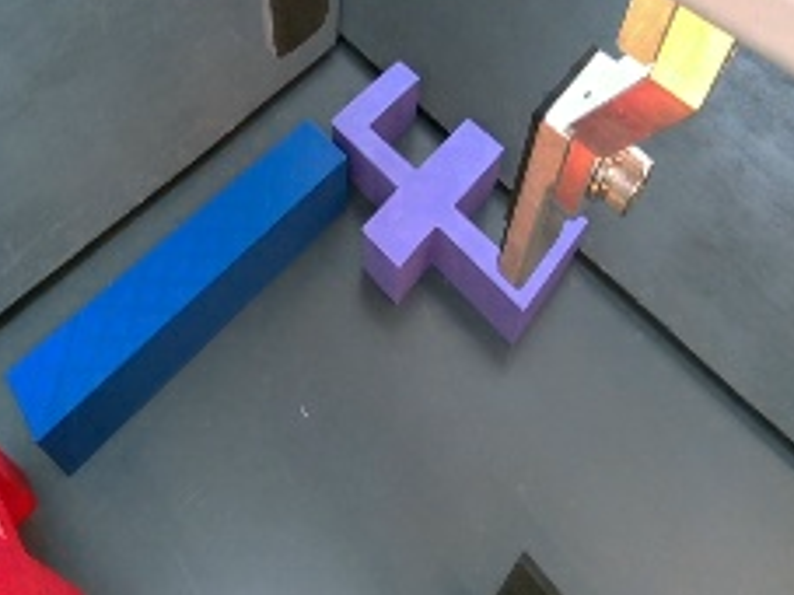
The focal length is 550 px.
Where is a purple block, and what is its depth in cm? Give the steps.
Pixel: (421, 222)
Edge pixels: (333, 121), (537, 302)
Size in the image = √((537 - 333)² + (302 - 121)²) = 273 px
Actual size ≈ 15.5 cm
Depth = focal length × actual size / size in the image = 550 × 15.5 / 273 = 31.2 cm
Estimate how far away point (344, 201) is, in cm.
36.3
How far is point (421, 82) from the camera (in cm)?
39.8
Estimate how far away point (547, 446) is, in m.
0.295
